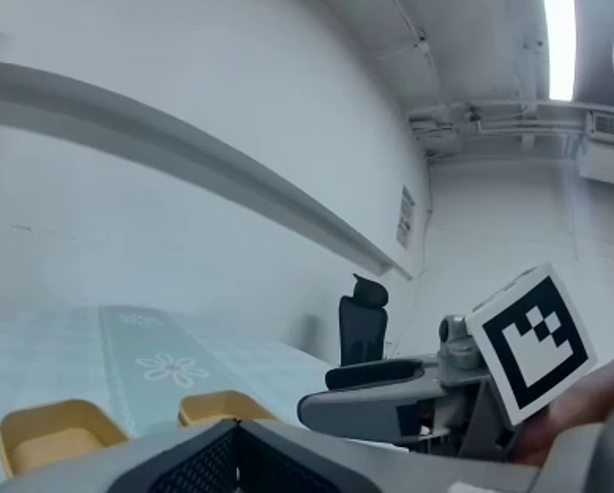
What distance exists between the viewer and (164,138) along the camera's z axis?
0.876 m

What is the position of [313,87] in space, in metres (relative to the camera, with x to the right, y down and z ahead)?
(0.080, -0.946, 1.392)

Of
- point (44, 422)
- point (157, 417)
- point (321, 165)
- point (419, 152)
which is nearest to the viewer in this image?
point (44, 422)

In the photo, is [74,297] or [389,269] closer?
[74,297]

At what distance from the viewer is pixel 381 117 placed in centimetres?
211.7

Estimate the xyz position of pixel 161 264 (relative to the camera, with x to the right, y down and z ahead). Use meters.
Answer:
(-0.599, 0.055, 0.874)

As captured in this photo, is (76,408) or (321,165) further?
(321,165)

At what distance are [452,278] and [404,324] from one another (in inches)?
30.71

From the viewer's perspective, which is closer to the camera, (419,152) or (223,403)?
(223,403)

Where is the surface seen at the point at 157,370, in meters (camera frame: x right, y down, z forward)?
(-0.291, 0.242, 0.363)

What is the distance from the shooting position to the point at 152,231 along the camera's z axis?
2.762ft

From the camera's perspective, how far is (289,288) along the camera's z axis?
1.492 meters

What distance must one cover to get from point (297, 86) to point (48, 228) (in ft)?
4.516

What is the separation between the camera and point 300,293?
62.10 inches

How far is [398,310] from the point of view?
279.4 centimetres

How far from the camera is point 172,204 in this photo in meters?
0.911

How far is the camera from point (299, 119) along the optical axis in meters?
1.290

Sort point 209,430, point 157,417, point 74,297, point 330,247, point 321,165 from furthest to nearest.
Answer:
point 330,247 > point 321,165 > point 74,297 > point 157,417 > point 209,430

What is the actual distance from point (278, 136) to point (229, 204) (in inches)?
16.16

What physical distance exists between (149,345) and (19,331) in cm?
32.6

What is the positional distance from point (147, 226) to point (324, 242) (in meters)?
1.184

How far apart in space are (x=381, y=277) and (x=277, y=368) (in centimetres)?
215.2

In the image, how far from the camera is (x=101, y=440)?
0.447 feet
